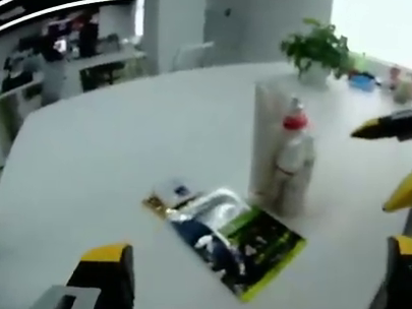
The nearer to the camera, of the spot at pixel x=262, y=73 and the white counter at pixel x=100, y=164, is the white counter at pixel x=100, y=164.
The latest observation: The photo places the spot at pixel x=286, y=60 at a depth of 250.5 cm.
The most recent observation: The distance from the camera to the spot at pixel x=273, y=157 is 26.0 cm.
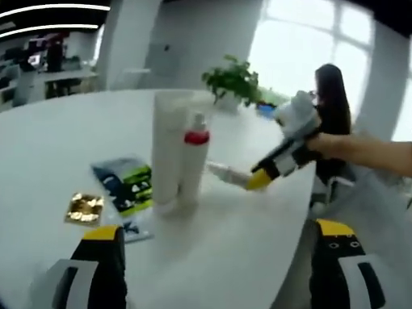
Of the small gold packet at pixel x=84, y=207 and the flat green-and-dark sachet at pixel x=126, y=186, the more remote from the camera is the flat green-and-dark sachet.
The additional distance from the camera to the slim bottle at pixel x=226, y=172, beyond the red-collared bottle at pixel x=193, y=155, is 6.1 cm.
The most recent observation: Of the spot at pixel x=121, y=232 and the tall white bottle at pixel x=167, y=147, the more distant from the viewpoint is the tall white bottle at pixel x=167, y=147.
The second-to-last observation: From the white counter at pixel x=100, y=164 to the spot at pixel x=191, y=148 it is 20.5 cm.
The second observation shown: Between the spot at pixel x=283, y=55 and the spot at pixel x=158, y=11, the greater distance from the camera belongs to the spot at pixel x=158, y=11.
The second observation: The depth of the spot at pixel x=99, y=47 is 218.6 cm.
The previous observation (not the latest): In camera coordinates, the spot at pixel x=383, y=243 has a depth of 21.2 cm.
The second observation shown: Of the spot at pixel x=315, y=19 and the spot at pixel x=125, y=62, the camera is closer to the spot at pixel x=315, y=19.
